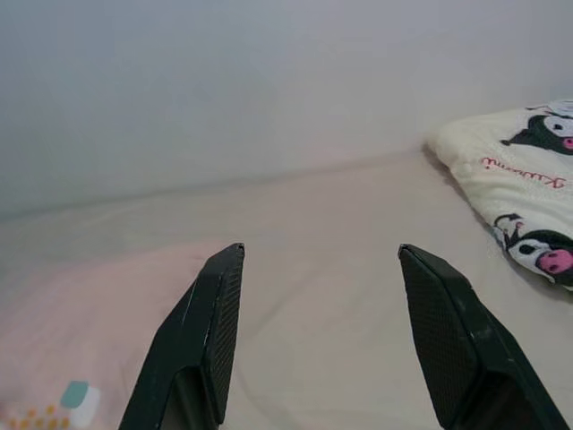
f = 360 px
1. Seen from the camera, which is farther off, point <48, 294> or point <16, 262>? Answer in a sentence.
The farther one is point <16, 262>.
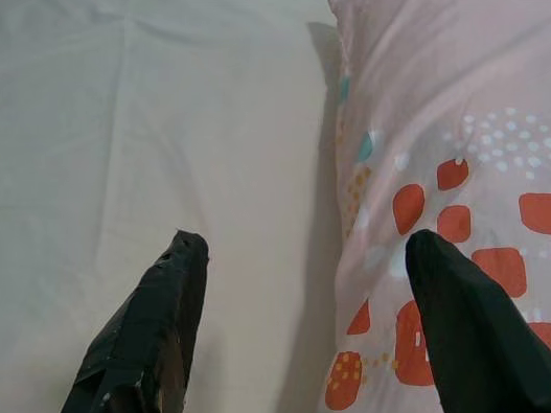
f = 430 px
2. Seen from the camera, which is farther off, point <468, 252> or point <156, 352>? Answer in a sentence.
The farther one is point <468, 252>.
